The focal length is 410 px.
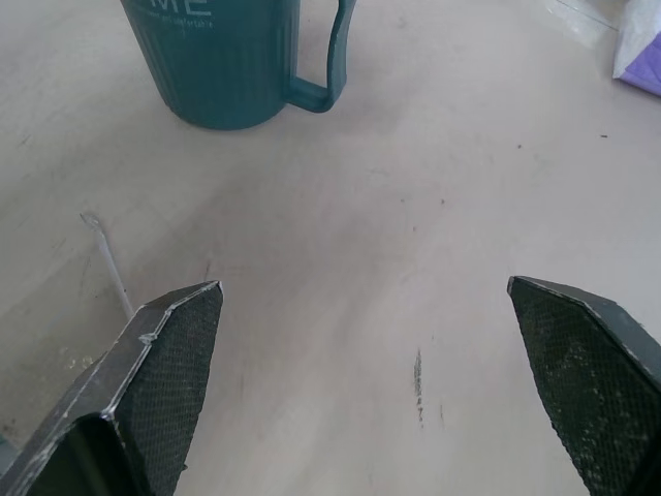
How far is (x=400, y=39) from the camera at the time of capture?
230 mm

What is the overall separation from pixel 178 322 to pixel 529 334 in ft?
0.25

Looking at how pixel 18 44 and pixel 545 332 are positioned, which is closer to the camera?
pixel 545 332

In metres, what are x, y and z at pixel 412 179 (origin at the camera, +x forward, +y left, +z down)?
(0.191, -0.041, -0.032)

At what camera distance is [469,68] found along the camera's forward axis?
22.6cm

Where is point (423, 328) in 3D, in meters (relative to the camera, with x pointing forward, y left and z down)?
(0.162, -0.039, 0.032)

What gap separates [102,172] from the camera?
18.1 cm

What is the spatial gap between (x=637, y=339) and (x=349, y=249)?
0.12 metres

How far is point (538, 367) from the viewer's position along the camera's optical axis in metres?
0.09

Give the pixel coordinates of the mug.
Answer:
(222, 56)

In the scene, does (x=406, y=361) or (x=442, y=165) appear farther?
(x=442, y=165)

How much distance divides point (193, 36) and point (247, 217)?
7.2 cm

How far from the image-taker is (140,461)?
6.1cm

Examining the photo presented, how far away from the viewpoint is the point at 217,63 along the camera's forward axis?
16.0 cm

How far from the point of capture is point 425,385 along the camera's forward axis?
152mm

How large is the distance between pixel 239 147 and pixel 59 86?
9.8cm

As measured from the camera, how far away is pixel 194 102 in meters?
0.18

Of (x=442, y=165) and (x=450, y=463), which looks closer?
(x=450, y=463)
